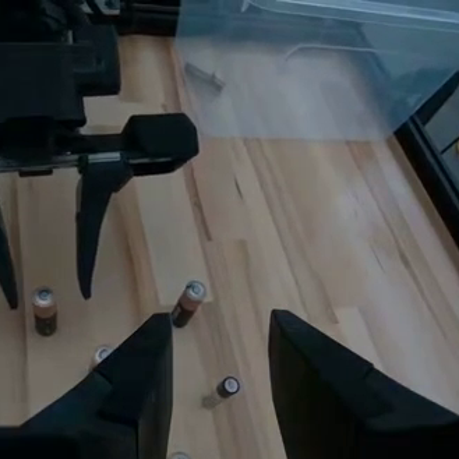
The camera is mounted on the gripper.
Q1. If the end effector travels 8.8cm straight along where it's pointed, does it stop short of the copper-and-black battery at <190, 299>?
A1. yes

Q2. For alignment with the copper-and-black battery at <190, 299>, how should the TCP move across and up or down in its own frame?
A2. right: 0.3cm, down: 6.9cm

